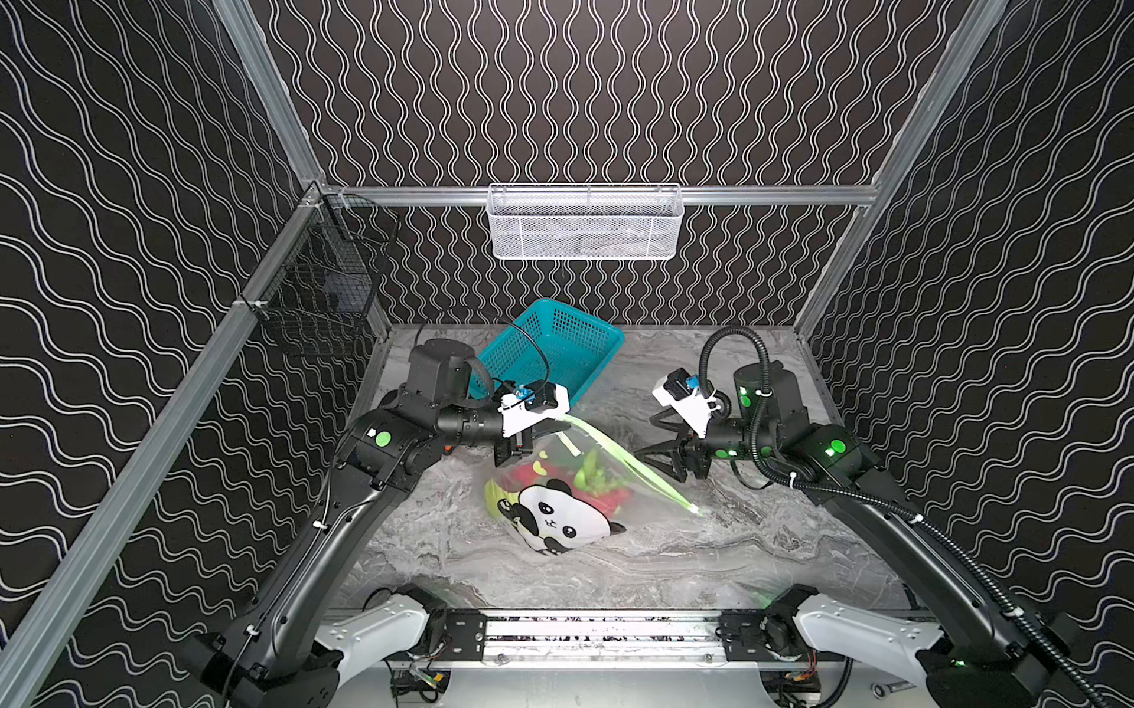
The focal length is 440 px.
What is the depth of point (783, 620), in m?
0.665
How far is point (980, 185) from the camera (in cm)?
72.1
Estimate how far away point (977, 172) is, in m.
0.726
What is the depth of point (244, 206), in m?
0.746
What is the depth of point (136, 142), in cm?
54.7
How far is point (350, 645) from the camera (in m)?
0.498
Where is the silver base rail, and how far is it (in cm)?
(473, 639), 75.3 cm
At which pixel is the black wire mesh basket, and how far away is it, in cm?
(314, 288), 95.4 cm
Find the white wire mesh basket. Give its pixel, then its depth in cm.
(586, 222), 104.3 cm
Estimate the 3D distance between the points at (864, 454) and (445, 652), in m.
0.703
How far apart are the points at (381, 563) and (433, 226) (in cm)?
74.1
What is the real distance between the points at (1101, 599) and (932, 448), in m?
0.304
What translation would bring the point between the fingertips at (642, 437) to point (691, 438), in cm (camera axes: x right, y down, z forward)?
5.1, -1.2, -8.6
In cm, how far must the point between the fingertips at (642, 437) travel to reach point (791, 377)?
23.9
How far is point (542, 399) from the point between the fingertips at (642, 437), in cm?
24.9
